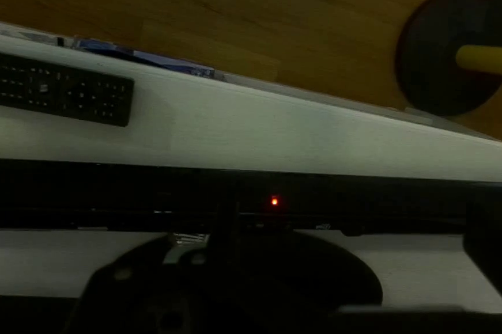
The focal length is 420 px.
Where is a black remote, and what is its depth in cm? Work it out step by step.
Position in the image: (15, 81)
Endpoints: (43, 112), (52, 63)
Apparent size = √((52 - 43)² + (112 - 63)²) = 50 px
Real size ≈ 5.4 cm
Distance = focal length × real size / apparent size = 420 × 5.4 / 50 = 45.4 cm
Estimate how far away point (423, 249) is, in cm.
62.3
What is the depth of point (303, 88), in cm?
119.7
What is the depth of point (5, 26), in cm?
89.1
